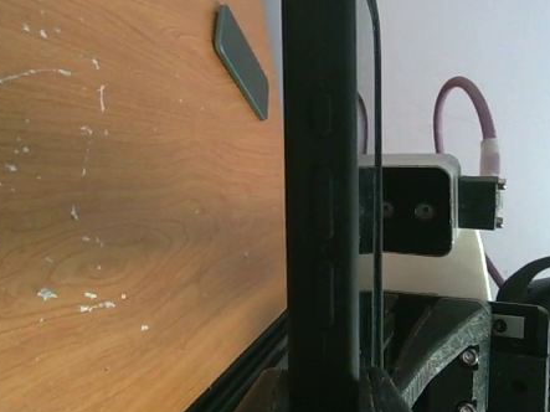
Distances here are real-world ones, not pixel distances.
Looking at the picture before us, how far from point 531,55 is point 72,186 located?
0.65 metres

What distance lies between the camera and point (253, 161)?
0.61 m

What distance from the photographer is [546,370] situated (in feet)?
0.61

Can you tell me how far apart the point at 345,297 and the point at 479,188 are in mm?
148

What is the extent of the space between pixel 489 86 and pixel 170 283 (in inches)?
21.69

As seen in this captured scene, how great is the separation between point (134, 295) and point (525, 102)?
0.61 meters

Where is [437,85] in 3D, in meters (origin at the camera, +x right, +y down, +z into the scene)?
(0.245, -0.182, 0.716)

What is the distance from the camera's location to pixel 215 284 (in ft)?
1.54

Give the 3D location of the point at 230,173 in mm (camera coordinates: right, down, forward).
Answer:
(-48, -36, 538)

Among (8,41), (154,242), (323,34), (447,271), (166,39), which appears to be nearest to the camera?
(323,34)

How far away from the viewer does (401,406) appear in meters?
0.07

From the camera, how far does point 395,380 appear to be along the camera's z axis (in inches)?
5.97

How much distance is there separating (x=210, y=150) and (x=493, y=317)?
1.156 feet

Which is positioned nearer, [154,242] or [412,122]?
[154,242]

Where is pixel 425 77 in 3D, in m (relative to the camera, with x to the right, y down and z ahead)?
(0.227, -0.194, 0.721)

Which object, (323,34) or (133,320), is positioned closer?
(323,34)

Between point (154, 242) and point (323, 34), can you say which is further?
point (154, 242)

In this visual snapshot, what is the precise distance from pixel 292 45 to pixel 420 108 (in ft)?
2.30

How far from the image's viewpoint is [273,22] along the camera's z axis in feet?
2.56

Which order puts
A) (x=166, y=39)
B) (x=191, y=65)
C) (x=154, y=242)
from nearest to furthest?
(x=154, y=242) → (x=166, y=39) → (x=191, y=65)

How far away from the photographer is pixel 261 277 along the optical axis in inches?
22.86

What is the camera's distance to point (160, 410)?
357 mm

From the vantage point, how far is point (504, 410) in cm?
19.2
